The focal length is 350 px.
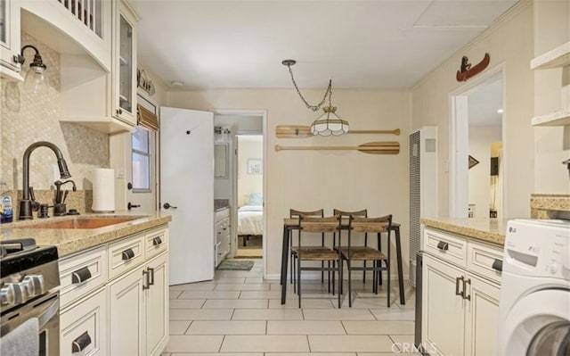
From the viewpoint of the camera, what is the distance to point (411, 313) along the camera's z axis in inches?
126

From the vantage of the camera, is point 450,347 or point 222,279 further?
point 222,279

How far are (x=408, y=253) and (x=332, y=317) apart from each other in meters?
1.77

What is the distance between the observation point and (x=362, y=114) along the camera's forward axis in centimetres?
448

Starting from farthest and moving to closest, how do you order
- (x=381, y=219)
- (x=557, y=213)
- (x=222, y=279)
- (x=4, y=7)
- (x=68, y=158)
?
(x=222, y=279) > (x=381, y=219) > (x=68, y=158) > (x=557, y=213) > (x=4, y=7)

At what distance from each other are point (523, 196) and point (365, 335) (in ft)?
4.88

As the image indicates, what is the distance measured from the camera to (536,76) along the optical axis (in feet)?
6.68

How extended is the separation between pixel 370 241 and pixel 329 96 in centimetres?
186

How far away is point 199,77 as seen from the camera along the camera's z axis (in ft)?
13.0

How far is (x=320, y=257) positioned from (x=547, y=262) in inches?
97.7

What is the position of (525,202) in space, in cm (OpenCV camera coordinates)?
(156, 16, 230)

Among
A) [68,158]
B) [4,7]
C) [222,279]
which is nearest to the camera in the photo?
[4,7]

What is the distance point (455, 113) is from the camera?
3.40 meters

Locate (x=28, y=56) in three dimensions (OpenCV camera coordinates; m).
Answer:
(-1.39, -0.66, 1.92)

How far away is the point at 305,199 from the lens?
446 cm

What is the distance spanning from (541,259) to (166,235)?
2017 mm

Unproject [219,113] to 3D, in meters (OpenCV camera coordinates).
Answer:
(-0.83, -0.81, 4.50)

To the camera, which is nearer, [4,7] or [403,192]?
[4,7]

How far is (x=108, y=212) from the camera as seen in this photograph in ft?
8.04

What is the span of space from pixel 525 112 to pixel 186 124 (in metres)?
3.30

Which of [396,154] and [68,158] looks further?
[396,154]

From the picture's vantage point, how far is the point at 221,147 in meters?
5.95

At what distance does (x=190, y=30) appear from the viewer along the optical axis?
2.75m
